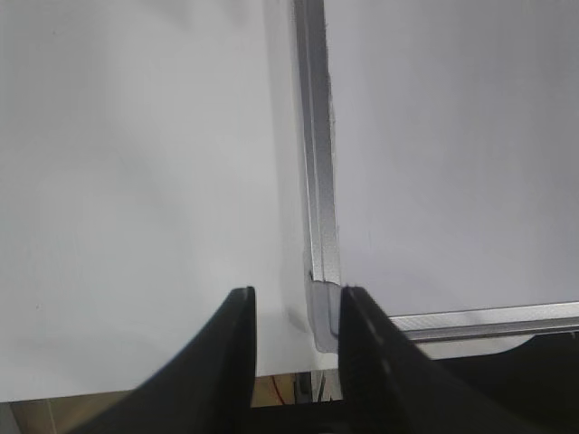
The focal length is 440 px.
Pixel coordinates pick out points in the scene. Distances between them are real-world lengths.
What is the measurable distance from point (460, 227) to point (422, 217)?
0.027 meters

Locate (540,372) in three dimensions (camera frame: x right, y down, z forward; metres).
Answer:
(0.176, 0.120, 0.315)

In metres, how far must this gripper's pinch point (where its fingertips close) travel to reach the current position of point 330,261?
0.175

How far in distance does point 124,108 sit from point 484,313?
27.1 centimetres

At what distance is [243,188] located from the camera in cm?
29.0

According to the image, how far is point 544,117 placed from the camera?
28.8 cm

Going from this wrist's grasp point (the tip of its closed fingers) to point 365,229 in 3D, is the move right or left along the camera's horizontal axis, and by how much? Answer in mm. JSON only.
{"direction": "right", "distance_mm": 48}

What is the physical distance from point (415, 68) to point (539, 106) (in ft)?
0.275

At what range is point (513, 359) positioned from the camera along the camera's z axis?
1.029 ft

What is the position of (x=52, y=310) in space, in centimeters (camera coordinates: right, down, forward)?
(-15.9, 7.2, 30.0)

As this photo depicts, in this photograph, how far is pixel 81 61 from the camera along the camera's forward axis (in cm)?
27.5

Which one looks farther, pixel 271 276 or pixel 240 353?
pixel 271 276

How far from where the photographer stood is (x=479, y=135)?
0.288m

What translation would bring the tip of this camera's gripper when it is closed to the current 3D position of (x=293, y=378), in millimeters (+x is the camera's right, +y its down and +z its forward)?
(0, 93, 205)

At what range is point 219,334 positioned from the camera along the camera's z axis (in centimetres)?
9.0

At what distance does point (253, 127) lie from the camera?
11.20 inches

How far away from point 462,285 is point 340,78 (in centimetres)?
16.1

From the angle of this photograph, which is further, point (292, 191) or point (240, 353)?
point (292, 191)

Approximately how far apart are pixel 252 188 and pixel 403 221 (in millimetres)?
102

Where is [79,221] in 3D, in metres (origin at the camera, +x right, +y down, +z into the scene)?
(-0.136, 0.013, 0.291)

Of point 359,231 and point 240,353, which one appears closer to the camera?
point 240,353

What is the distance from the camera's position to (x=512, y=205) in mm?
297

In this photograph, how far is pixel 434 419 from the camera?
64mm

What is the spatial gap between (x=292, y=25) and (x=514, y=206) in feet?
0.609

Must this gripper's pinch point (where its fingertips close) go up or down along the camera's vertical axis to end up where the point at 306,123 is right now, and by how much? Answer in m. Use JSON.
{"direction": "up", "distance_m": 0.085}
